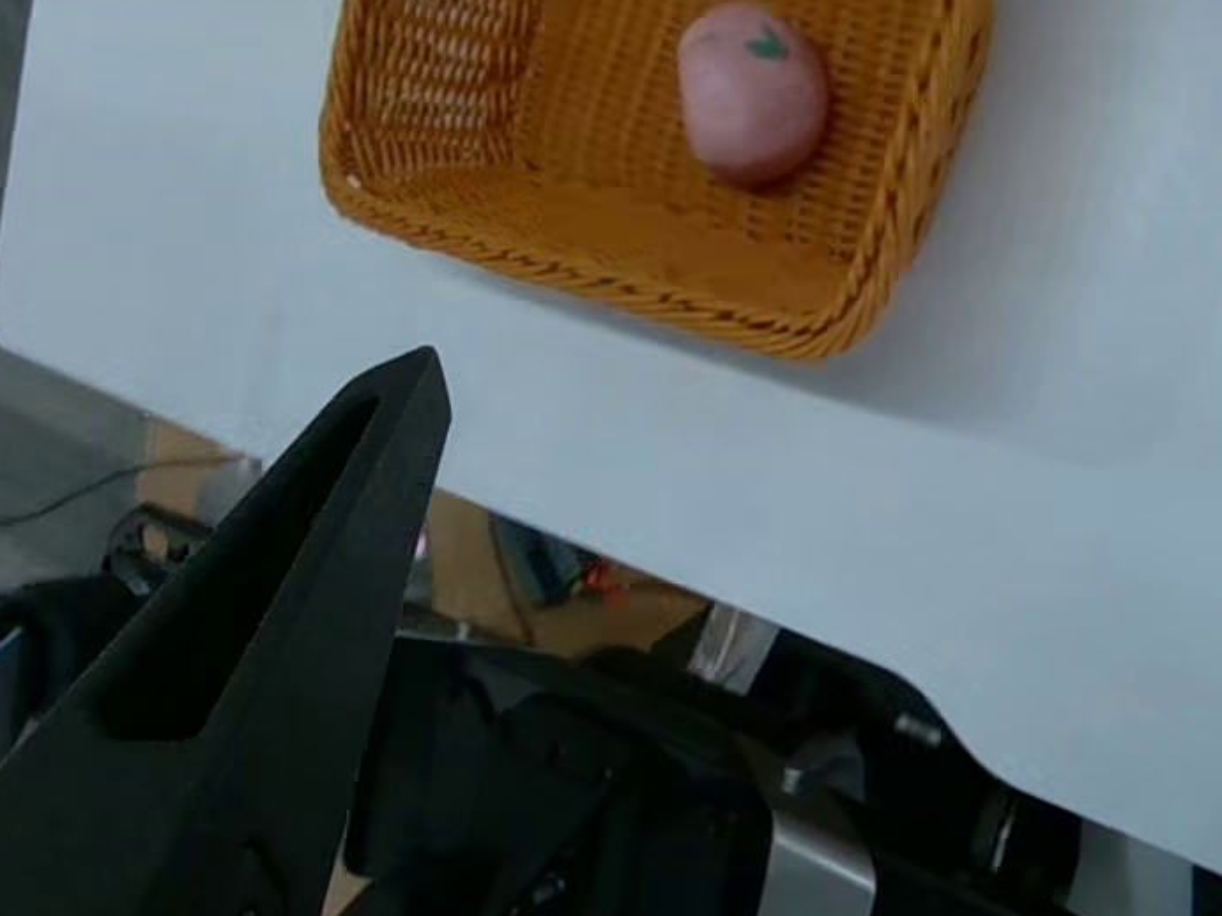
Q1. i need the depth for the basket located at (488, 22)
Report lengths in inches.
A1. It's about 18.4 inches away.

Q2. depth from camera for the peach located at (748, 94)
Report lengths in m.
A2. It's about 0.399 metres away.

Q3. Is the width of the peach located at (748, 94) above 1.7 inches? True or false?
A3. True

